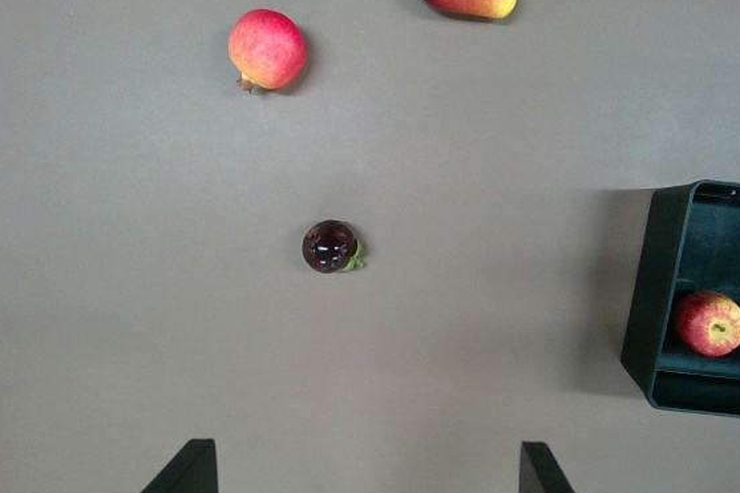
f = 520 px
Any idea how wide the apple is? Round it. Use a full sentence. The span of the apple from edge to edge is 7 centimetres.
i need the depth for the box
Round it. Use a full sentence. The camera depth at the box is 55 centimetres.
